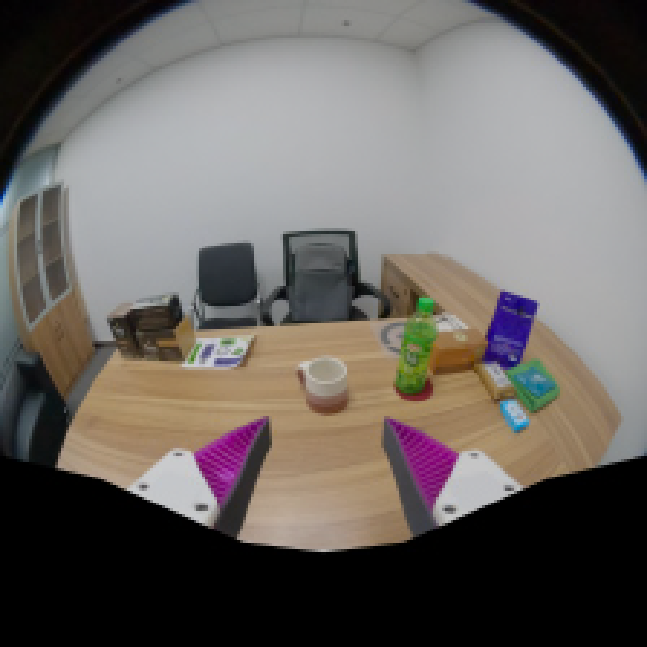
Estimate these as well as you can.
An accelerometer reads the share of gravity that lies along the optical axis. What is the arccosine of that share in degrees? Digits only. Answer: 60
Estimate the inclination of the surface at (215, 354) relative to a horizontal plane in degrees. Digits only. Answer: 1
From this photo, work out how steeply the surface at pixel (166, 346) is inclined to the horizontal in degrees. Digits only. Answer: 88
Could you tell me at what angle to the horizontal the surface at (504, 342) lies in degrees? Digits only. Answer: 75
